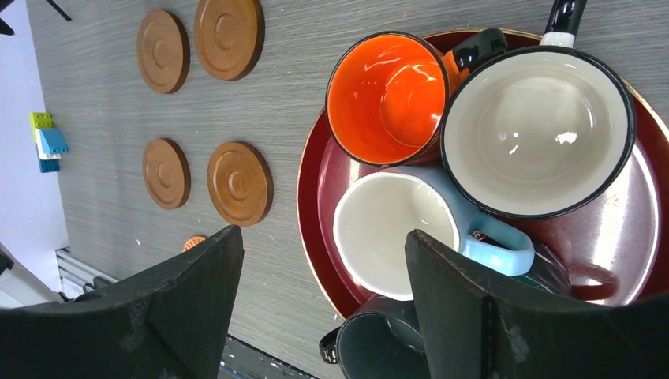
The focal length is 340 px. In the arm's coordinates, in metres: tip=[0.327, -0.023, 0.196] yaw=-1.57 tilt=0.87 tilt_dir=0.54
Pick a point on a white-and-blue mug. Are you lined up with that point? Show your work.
White-and-blue mug: at (405, 199)
Going straight down, the gripper lands at: (434, 185)
Error right in the image ≈ -0.014 m
Error up in the image ≈ -0.008 m
Image right, in the arm's axes = (cos(yaw), sin(yaw)) = (cos(-1.57), sin(-1.57)) = (0.001, -1.000)
Image up, in the arm's axes = (-sin(yaw), cos(yaw)) = (1.000, 0.001)
Move = error right × image right + error up × image up = -0.014 × (0.001, -1.000) + (-0.008) × (1.000, 0.001) = (-0.008, 0.014) m
New position = tip + move = (0.327, -0.023) + (-0.008, 0.014) = (0.319, -0.009) m
Distance to move = √((-0.008)² + 0.014²) = 0.016 m
Lined up (within 0.02 m)? 0.016 < 0.02, so yes
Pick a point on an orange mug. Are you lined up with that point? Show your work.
Orange mug: at (396, 80)
Going straight down, the gripper lands at: (434, 185)
Error right in the image ≈ -0.032 m
Error up in the image ≈ 0.091 m
Image right, in the arm's axes = (cos(yaw), sin(yaw)) = (cos(-1.57), sin(-1.57)) = (0.001, -1.000)
Image up, in the arm's axes = (-sin(yaw), cos(yaw)) = (1.000, 0.001)
Move = error right × image right + error up × image up = -0.032 × (0.001, -1.000) + 0.091 × (1.000, 0.001) = (0.091, 0.032) m
New position = tip + move = (0.327, -0.023) + (0.091, 0.032) = (0.418, 0.009) m
Distance to move = √(0.091² + 0.032²) = 0.096 m
Lined up (within 0.02 m)? 0.096 ≥ 0.02, so no
